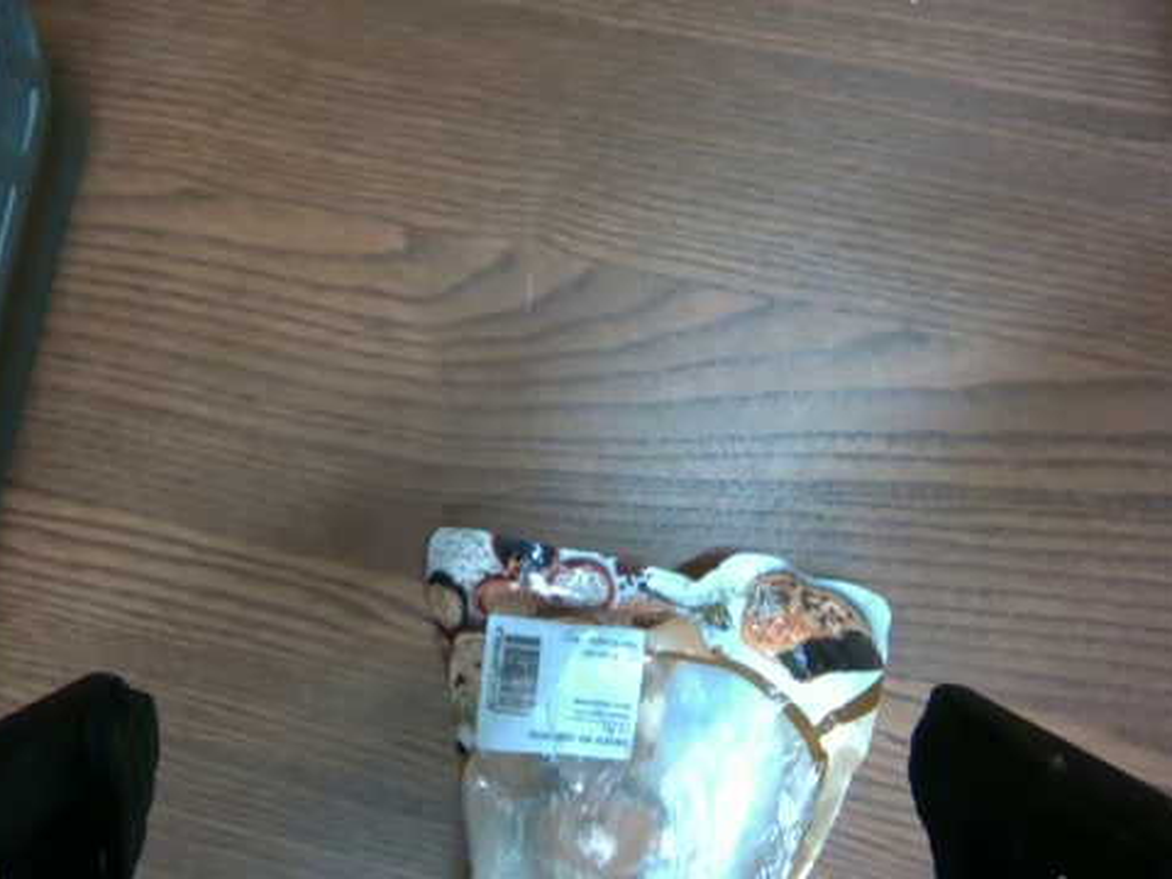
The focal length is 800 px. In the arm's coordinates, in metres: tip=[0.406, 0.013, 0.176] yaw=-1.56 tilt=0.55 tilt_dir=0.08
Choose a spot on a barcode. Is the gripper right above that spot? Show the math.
Barcode: pixel (516, 645)
Going straight down, the gripper lands at: (542, 595)
Offset right in the image ≈ -0.008 m
Offset up in the image ≈ -0.015 m
Image right, in the arm's axes = (cos(yaw), sin(yaw)) = (cos(-1.56), sin(-1.56)) = (0.011, -1.000)
Image up, in the arm's axes = (-sin(yaw), cos(yaw)) = (1.000, 0.011)
Move = offset right * image right + offset up * image up = -0.008 * (0.011, -1.000) + (-0.015) * (1.000, 0.011) = (-0.015, 0.008) m
New position = tip + move = (0.406, 0.013) + (-0.015, 0.008) = (0.391, 0.021) m
Distance to move = sqrt((-0.015)^2 + 0.008^2) = 0.017 m
Lined up (within 0.02 m)? 0.017 < 0.02, so yes
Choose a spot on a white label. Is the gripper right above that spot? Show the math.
White label: pixel (560, 667)
Going straight down, the gripper lands at: (542, 595)
Offset right in the image ≈ 0.006 m
Offset up in the image ≈ -0.021 m
Image right, in the arm's axes = (cos(yaw), sin(yaw)) = (cos(-1.56), sin(-1.56)) = (0.011, -1.000)
Image up, in the arm's axes = (-sin(yaw), cos(yaw)) = (1.000, 0.011)
Move = offset right * image right + offset up * image up = 0.006 * (0.011, -1.000) + (-0.021) * (1.000, 0.011) = (-0.021, -0.006) m
New position = tip + move = (0.406, 0.013) + (-0.021, -0.006) = (0.385, 0.007) m
Distance to move = sqrt((-0.021)^2 + (-0.006)^2) = 0.022 m
Lined up (within 0.02 m)? 0.022 >= 0.02, so no
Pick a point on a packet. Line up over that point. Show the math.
Packet: pixel (662, 694)
Going straight down, the gripper lands at: (542, 595)
Offset right in the image ≈ 0.038 m
Offset up in the image ≈ -0.029 m
Image right, in the arm's axes = (cos(yaw), sin(yaw)) = (cos(-1.56), sin(-1.56)) = (0.011, -1.000)
Image up, in the arm's axes = (-sin(yaw), cos(yaw)) = (1.000, 0.011)
Move = offset right * image right + offset up * image up = 0.038 * (0.011, -1.000) + (-0.029) * (1.000, 0.011) = (-0.029, -0.038) m
New position = tip + move = (0.406, 0.013) + (-0.029, -0.038) = (0.377, -0.025) m
Distance to move = sqrt((-0.029)^2 + (-0.038)^2) = 0.048 m
Lined up before the move (within 0.02 m)? 0.048 >= 0.02, so no
